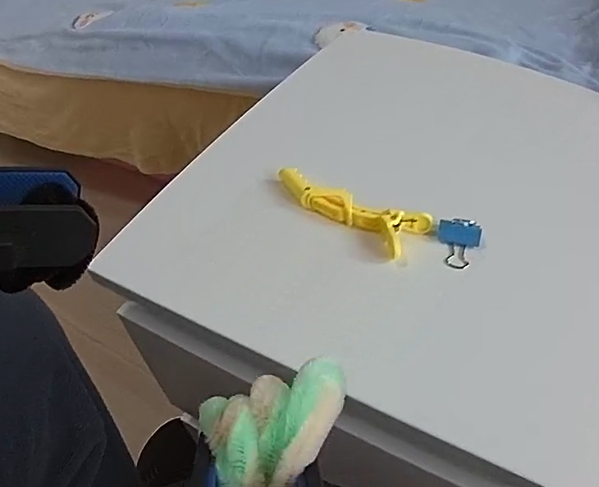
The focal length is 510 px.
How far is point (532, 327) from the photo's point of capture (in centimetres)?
24.8

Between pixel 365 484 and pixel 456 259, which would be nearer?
pixel 456 259

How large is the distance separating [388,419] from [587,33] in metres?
0.759

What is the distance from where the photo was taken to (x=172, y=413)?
759 mm

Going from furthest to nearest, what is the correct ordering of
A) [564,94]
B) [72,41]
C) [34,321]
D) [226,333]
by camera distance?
[72,41]
[564,94]
[34,321]
[226,333]

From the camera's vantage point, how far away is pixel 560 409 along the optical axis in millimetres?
214

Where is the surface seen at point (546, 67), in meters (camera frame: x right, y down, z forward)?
(0.284, -0.211, 0.511)

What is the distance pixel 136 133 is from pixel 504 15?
0.678 metres

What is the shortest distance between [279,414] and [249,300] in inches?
6.64

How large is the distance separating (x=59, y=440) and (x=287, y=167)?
9.66 inches

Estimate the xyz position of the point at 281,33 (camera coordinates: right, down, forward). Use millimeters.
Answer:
(-19, -296, 666)

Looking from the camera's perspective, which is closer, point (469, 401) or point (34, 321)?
point (469, 401)

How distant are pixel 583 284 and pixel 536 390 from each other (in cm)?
8.2

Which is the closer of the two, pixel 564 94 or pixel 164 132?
pixel 564 94

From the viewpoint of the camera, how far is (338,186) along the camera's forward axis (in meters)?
0.335

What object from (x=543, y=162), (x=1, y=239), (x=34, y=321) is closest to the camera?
(x=1, y=239)

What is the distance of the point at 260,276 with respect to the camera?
286mm

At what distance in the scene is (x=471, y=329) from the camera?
250mm

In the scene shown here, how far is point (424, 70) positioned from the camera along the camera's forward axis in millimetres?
445

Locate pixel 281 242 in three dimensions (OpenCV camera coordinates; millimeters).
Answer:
(-11, -1, 303)

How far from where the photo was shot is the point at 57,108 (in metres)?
0.938

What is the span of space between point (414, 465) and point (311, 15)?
25.28 inches

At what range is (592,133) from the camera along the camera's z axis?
37.0 cm
